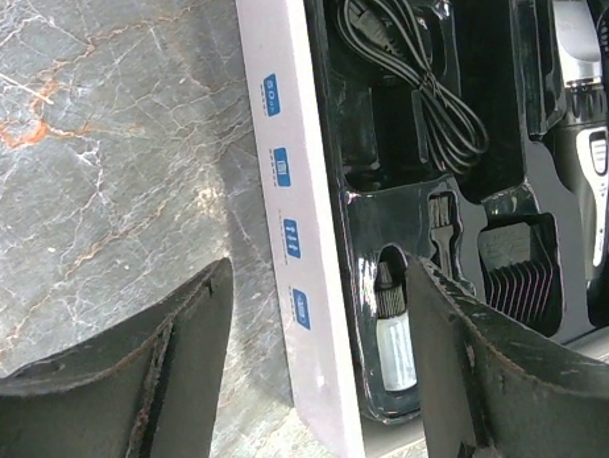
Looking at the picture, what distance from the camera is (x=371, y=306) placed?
0.202 metres

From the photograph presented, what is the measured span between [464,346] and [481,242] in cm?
15.5

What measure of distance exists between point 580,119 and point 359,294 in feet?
0.507

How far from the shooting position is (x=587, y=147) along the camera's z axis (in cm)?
25.5

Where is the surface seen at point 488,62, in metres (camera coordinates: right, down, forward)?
(0.089, -0.080, 0.241)

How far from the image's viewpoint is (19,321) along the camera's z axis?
0.664 feet

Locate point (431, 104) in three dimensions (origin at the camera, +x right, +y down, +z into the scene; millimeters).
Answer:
(59, -58, 236)

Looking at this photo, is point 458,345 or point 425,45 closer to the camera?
point 458,345

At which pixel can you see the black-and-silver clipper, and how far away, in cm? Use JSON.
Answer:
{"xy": [581, 140], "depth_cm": 25.3}

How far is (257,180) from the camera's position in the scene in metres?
0.239

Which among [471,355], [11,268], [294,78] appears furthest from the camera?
[11,268]

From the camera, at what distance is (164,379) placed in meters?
0.088

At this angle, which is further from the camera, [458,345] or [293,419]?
[293,419]

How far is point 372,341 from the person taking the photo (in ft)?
0.667

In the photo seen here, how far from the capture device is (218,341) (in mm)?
130

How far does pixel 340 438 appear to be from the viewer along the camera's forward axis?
199mm

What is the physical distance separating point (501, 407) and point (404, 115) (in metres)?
0.182

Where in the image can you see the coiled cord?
(417,74)

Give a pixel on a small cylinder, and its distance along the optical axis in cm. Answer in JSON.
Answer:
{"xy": [396, 331], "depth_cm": 20.7}

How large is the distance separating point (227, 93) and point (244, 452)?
165 mm
